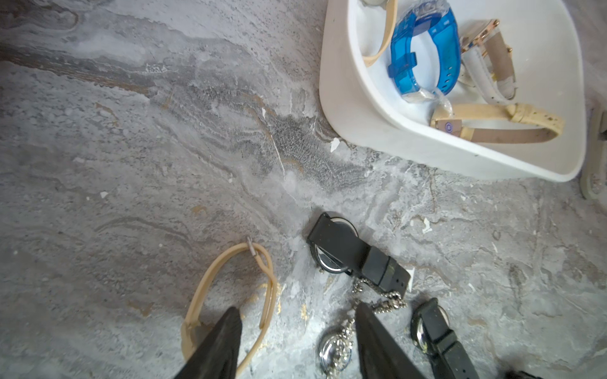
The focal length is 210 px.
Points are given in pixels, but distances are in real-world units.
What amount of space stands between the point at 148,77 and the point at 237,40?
6.5 cm

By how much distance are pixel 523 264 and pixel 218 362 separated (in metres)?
0.339

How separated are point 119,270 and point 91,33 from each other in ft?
0.439

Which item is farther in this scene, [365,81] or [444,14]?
[444,14]

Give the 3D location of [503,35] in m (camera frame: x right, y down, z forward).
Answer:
(0.205, -0.148, 0.212)

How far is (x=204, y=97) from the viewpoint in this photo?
14.5 centimetres

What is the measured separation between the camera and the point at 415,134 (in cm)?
12.3

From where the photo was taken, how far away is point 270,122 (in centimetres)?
15.9

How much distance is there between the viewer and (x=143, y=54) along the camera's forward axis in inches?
5.33

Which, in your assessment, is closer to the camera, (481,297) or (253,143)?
(253,143)

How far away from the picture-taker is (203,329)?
0.131 metres

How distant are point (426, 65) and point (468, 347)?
263 millimetres

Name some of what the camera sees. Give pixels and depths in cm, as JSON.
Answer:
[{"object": "beige-strapped watch", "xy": [191, 335], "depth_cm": 12.1}, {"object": "silver pocket watch", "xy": [335, 350], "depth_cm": 15.7}]

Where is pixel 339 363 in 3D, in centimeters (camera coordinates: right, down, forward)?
(3.0, 11.8, 15.7)

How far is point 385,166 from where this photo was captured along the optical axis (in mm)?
192

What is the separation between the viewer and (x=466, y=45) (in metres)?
0.209

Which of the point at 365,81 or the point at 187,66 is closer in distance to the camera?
the point at 365,81

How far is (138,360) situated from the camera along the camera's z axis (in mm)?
122
